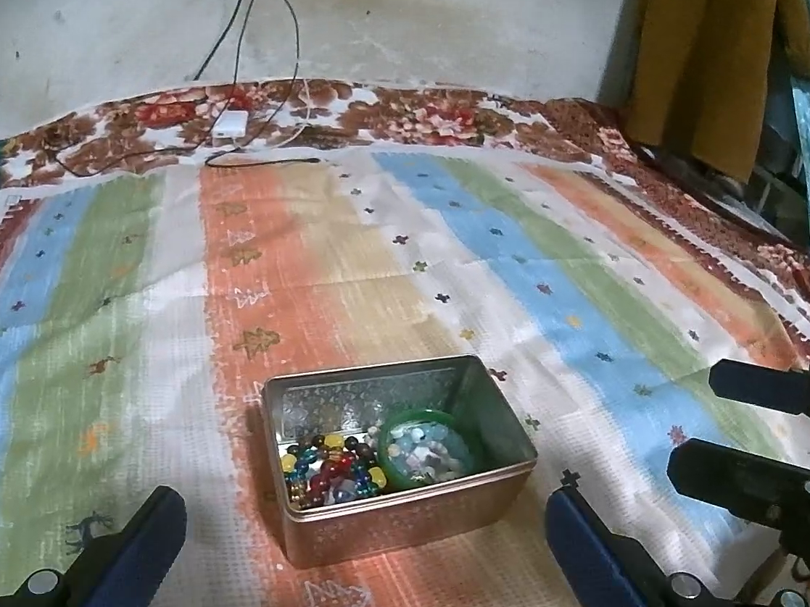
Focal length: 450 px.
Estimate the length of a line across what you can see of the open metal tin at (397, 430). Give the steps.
True size ≈ 11.3 cm
Opposite edges: (385, 364), (418, 545)
Size in the image = √((418 - 385)² + (545 - 364)²) = 184 px
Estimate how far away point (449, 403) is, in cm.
31.4
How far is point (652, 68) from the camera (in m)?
0.87
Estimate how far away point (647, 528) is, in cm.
25.9
